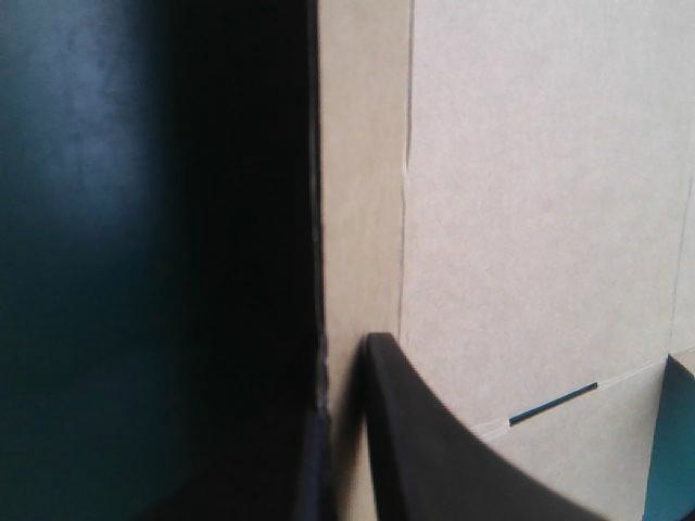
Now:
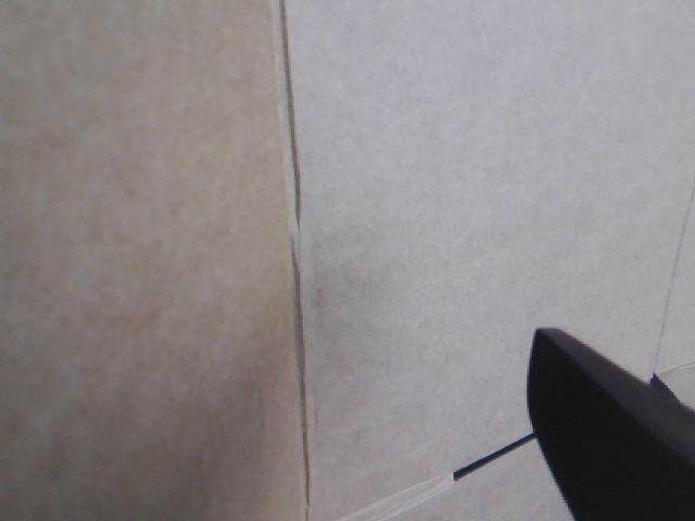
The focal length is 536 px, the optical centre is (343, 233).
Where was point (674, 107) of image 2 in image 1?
[671, 114]
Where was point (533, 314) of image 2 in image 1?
[572, 277]
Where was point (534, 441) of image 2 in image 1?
[574, 401]
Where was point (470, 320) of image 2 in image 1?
[524, 273]
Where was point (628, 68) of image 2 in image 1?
[636, 78]
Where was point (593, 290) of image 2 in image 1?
[617, 263]
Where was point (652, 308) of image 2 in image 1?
[664, 289]
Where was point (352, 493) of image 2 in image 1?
hidden
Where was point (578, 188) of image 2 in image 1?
[603, 170]
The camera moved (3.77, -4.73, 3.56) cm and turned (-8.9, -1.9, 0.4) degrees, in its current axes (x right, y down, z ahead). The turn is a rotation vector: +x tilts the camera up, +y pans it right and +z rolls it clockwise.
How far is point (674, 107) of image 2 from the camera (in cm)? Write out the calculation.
Match in image 1: (671, 114)
Lens distortion: small
With the camera's turn undone = (671, 114) rotated by (8.9, 1.9, -0.4) degrees = (712, 16)
Shift in y = 16 − 107 = -91 px
Pixels from centre = 16 − 233 = -217 px
Depth = (focal length × move down − pixels from centre × move ahead) ÷ shift = (536 × (-4.73) − (-217) × 3.56) ÷ (-91) = (-2535.28 − (-772.52)) ÷ (-91) = -1762.76 ÷ (-91) = 19.4 cm
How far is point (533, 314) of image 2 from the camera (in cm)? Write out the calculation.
Match in image 1: (572, 277)
Lens distortion: small
With the camera's turn undone = (572, 277) rotated by (8.9, 1.9, -0.4) degrees = (593, 192)
Shift in y = 192 − 314 = -122 px
Pixels from centre = 192 − 233 = -41 px
Depth = (focal length × move down − pixels from centre × move ahead) ÷ shift = (536 × (-4.73) − (-41) × 3.56) ÷ (-122) = (-2535.28 − (-145.96)) ÷ (-122) = -2389.32 ÷ (-122) = 19.6 cm
